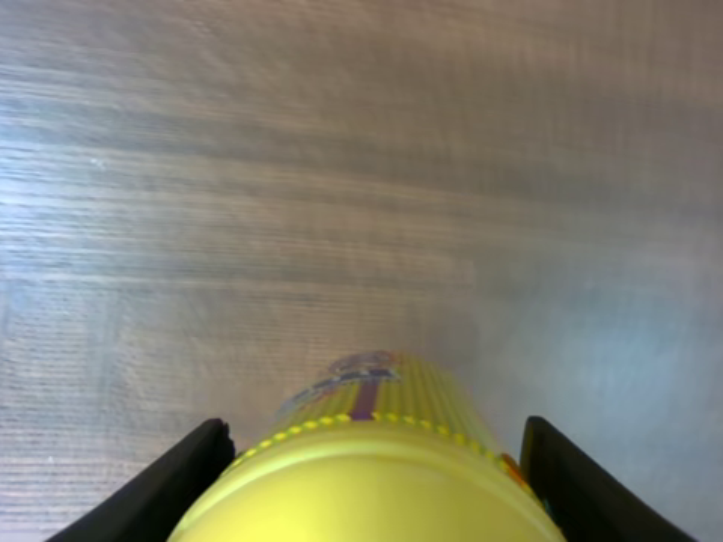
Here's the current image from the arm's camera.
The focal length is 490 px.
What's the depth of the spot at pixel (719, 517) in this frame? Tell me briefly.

Seen from the camera, the spot at pixel (719, 517) lies at a depth of 0.216 m.

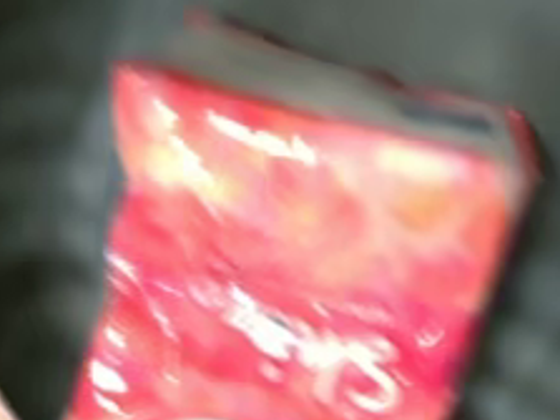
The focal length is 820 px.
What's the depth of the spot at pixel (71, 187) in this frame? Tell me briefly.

Seen from the camera, the spot at pixel (71, 187) lies at a depth of 0.145 m.

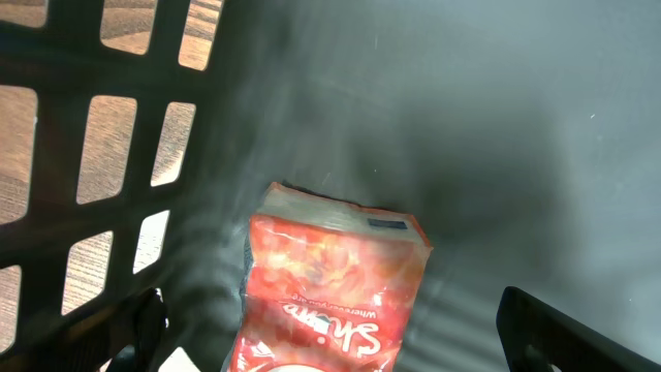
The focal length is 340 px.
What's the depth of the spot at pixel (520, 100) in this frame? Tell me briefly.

Seen from the camera, the spot at pixel (520, 100) lies at a depth of 0.108 m.

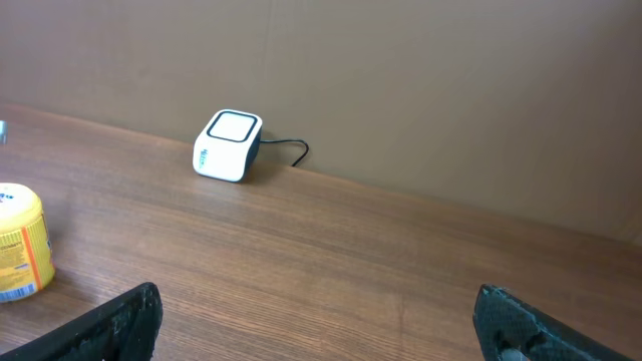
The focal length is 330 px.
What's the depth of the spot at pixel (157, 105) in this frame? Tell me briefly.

Seen from the camera, the spot at pixel (157, 105) lies at a depth of 0.666 m.

